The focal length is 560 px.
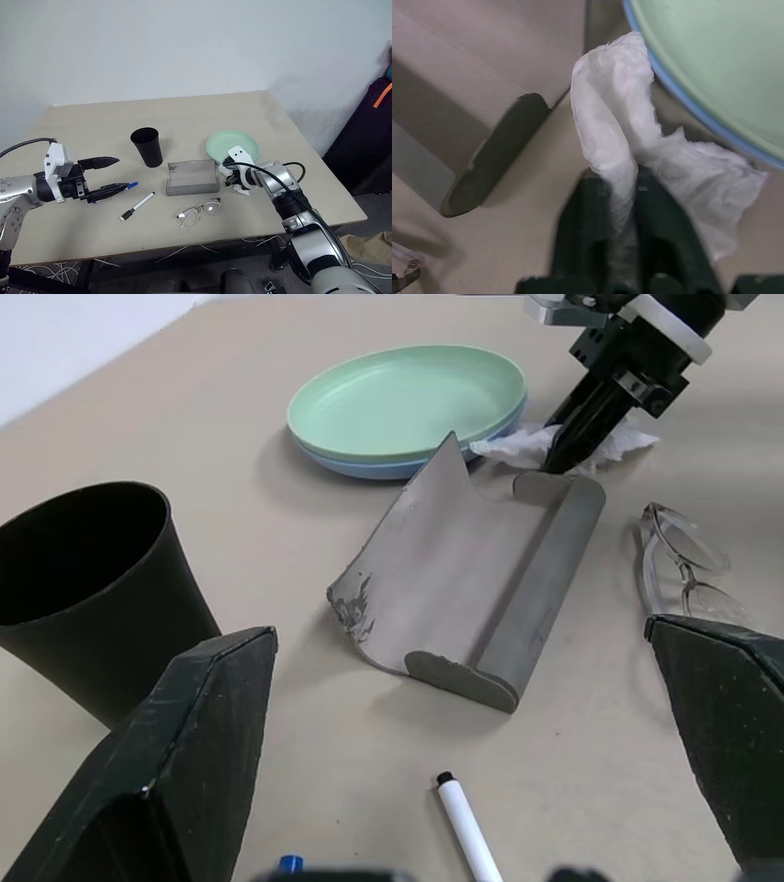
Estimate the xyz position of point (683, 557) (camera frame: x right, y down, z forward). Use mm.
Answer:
(160, -17, 297)

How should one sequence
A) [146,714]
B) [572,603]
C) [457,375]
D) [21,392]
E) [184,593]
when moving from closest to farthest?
[146,714] < [184,593] < [572,603] < [457,375] < [21,392]

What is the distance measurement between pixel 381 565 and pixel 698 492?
0.203 meters

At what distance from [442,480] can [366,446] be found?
4.26 inches

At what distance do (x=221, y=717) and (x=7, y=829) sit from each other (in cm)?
25.2

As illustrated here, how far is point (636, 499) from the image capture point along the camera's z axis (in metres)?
0.335

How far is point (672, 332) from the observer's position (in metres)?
0.285

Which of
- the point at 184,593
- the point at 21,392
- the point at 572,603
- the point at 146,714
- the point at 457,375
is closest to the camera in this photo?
the point at 146,714

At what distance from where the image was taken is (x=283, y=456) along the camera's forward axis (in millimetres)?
436

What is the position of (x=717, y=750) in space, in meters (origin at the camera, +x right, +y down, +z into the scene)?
(0.049, 0.024, 0.081)

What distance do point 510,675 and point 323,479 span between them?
0.227 m

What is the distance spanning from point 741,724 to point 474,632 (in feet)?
0.676

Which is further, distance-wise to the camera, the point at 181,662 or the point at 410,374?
the point at 410,374

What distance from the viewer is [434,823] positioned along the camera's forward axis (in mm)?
224

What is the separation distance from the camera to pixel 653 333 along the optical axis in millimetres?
294

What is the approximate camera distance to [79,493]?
9.16 inches

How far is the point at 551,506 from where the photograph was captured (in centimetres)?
33.5

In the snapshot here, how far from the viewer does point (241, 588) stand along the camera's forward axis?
339 millimetres

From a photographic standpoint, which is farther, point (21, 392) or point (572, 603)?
point (21, 392)

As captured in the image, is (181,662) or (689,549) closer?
(181,662)

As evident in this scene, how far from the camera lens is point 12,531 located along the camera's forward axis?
0.220 metres

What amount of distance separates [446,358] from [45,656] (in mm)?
417

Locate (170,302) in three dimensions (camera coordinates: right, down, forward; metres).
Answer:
(-0.320, -0.413, 0.795)
